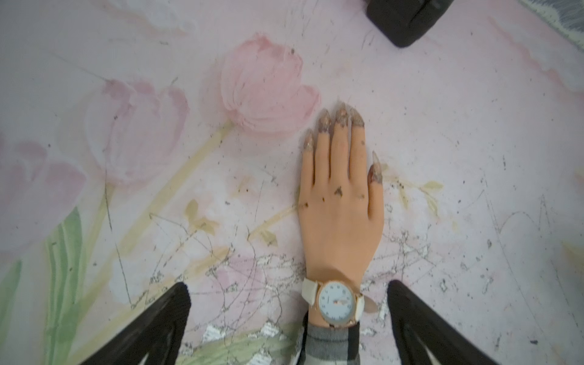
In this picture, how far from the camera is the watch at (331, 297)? About 17.3 centimetres
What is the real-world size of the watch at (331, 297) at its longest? About 5.0 centimetres
